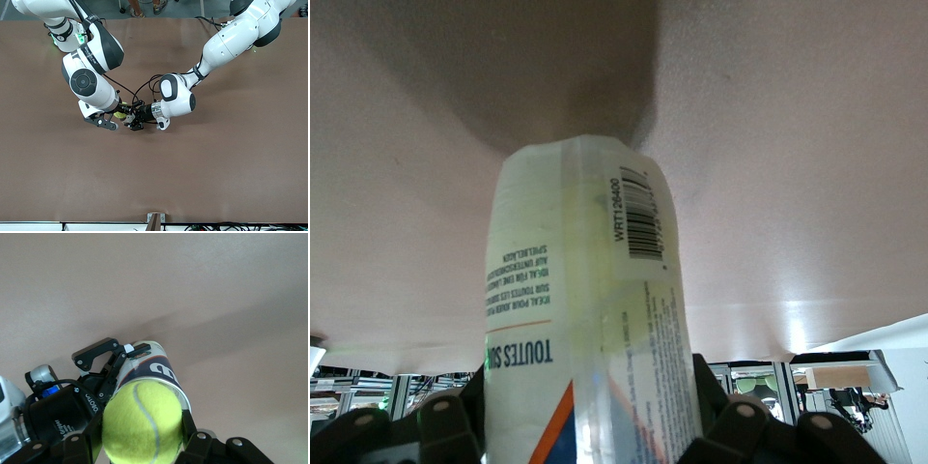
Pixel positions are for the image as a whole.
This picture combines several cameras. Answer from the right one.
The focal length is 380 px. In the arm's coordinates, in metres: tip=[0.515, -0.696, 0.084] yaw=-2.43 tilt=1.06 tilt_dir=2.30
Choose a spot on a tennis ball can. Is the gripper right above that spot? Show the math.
Tennis ball can: pixel (585, 320)
Spot straight below the gripper: (593, 195)
Offset right in the picture ≈ 0.001 m
Offset up in the picture ≈ 0.067 m, after correcting for the viewing angle (in raw pixels, the point is below the landing spot)
Picture right, in the arm's axes = (cos(yaw), sin(yaw)) = (cos(-2.43), sin(-2.43)) = (-0.757, -0.653)
Picture up, in the arm's axes = (-sin(yaw), cos(yaw)) = (0.653, -0.757)
Move = offset right · picture right + offset up · picture up = 0.001 · (-0.757, -0.653) + 0.067 · (0.653, -0.757) = (0.043, -0.051) m
Target = tip + move = (0.515, -0.696) + (0.043, -0.051) = (0.558, -0.747) m
Distance to move = √(0.043² + (-0.051)²) = 0.067 m
Lined up (within 0.02 m)? 0.067 ≥ 0.02, so no
